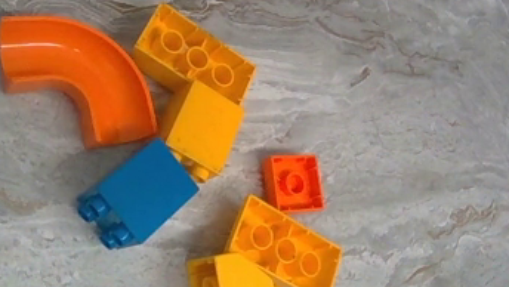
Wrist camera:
Which way does the blue brick at pixel (130, 204) travel if it's shoved outward, away from the photo's middle, left or right?
left
Suppose the lens faces south horizontally: is the blue brick at pixel (130, 204) more to the east or west of the image centre?
east
